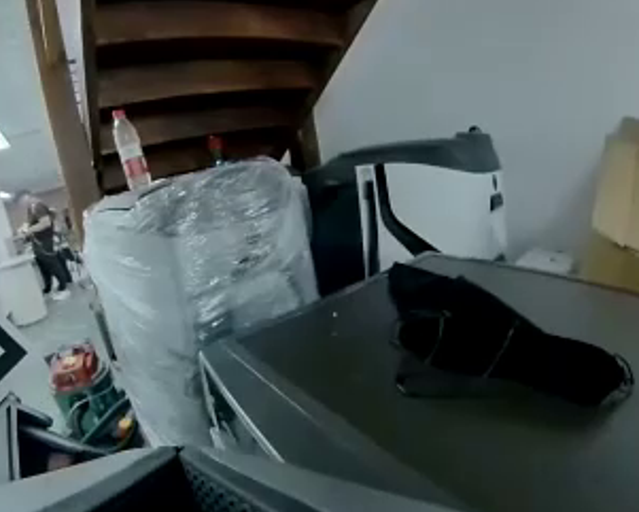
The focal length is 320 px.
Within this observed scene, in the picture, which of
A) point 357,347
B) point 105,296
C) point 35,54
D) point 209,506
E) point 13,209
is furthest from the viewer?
point 13,209

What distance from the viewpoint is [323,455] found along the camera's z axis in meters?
0.220

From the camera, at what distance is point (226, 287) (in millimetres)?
680

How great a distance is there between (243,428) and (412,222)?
3.033ft

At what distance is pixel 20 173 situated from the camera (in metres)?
2.882

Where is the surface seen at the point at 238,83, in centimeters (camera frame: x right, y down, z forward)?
(-31.8, -79.4, 136.3)

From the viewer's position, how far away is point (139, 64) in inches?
40.63

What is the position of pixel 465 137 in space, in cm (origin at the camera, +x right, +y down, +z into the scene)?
(48.9, -37.8, 106.7)

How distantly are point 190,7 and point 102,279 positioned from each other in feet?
3.361

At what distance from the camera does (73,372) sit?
1009 millimetres

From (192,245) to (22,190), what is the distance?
4.304 m

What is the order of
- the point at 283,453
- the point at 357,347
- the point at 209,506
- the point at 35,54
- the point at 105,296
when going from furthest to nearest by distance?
the point at 35,54
the point at 105,296
the point at 357,347
the point at 283,453
the point at 209,506

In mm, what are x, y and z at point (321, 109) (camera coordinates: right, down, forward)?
(47, -824, 1811)

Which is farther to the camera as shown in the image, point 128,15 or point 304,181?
point 304,181

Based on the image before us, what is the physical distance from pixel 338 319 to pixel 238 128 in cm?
146.3

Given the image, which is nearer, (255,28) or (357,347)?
(357,347)

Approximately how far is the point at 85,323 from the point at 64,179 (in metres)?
1.847

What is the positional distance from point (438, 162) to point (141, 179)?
86.1 cm

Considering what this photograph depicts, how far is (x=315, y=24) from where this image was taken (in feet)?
4.427

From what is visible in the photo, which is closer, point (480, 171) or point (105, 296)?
point (105, 296)

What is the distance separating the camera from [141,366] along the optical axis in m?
0.704

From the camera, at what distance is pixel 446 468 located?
207 mm

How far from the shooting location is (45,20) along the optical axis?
807 millimetres
